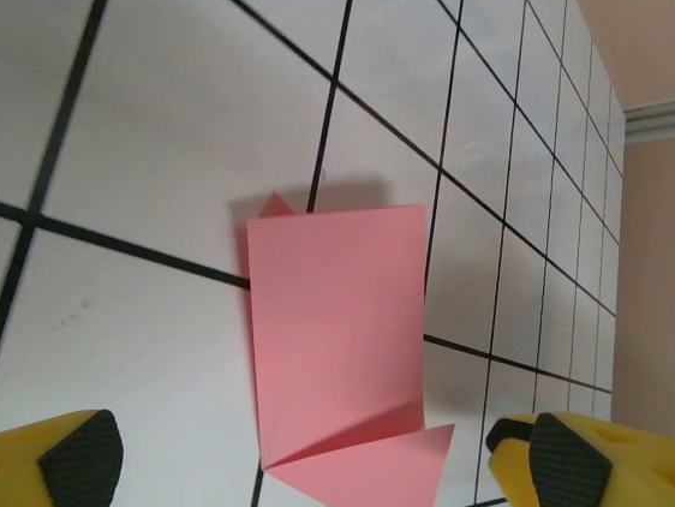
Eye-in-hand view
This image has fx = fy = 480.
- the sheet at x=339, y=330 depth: 0.203 meters.
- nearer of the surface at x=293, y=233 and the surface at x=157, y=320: The surface at x=157, y=320.
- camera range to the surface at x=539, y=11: 0.431 meters.
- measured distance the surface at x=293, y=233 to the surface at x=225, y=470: 0.090 meters.
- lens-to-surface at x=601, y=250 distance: 0.590 meters.
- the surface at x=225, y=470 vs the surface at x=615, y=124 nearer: The surface at x=225, y=470.
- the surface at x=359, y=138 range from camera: 0.229 meters.
